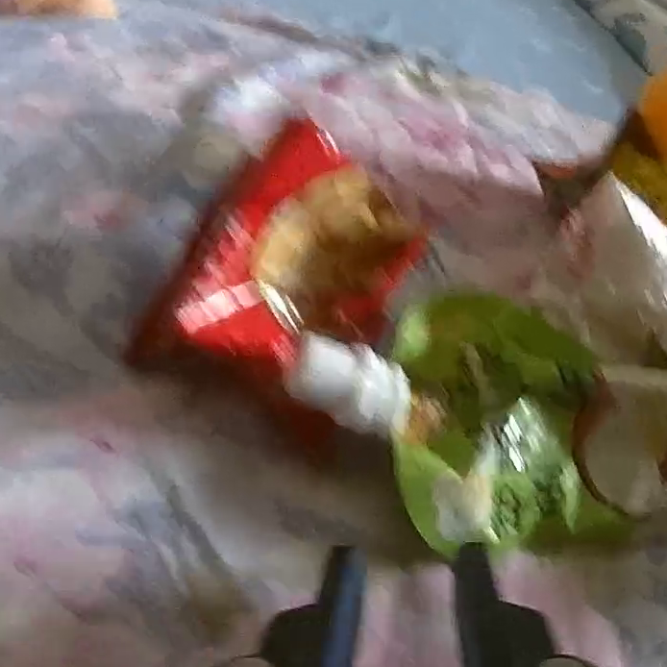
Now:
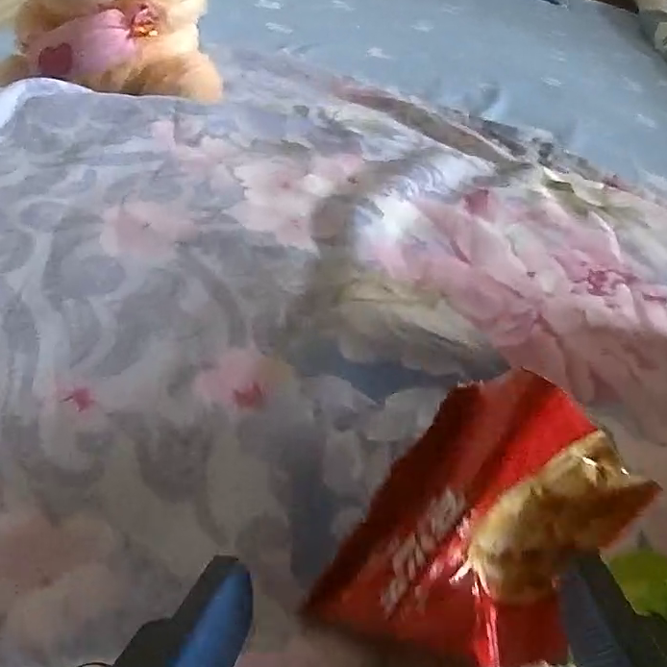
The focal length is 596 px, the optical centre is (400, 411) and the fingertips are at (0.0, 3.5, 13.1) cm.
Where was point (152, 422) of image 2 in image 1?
[26, 242]
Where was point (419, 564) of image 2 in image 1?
[208, 275]
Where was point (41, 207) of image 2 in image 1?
out of view
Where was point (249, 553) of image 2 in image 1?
[91, 322]
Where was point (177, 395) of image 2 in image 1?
[48, 223]
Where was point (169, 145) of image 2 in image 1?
[61, 52]
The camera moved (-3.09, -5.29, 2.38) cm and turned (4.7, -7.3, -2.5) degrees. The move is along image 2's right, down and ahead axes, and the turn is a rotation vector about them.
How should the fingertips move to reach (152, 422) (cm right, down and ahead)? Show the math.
Same point in image 1: (26, 242)
Lens distortion: too large to triangulate
Estimated depth ≈ 16.7 cm
Right of the camera ≈ -7.4 cm
Down from the camera ≈ 0.3 cm
From the fingertips = (right, down, depth) - fingertips = (-7.4, 0.3, 16.7) - (0.0, 3.5, 13.1) = (-7.4, -3.2, 3.6) cm
Between the fingers? no
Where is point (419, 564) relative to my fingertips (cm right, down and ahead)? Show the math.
Same point in image 1: (208, 275)
Lens distortion: small
Corrected for the turn = (208, 275) rotated by (-4.7, 7.3, 2.5) degrees = (296, 323)
Parallax in y = 323 - 564 = -241 px
Pixels from centre = 323 - 411 = -88 px
Depth = (focal length · move down - pixels from centre · move ahead) / parallax = (596 · (-5.29) - (-88) · 2.38) / (-241) = (-3152.84 - (-209.44)) / (-241) = -2943.4 / (-241) = 12.2 cm
Right of the camera = (x - centre x) · depth / focal length = (419 - 400) · 12.2 / 596 = 0.4 cm
Down from the camera = (y - centre y) · depth / focal length = (564 - 411) · 12.2 / 596 = 3.1 cm
From the fingertips = (right, down, depth) - fingertips = (0.4, 3.1, 12.2) - (0.0, 3.5, 13.1) = (0.4, -0.4, -0.9) cm
Between the fingers? yes
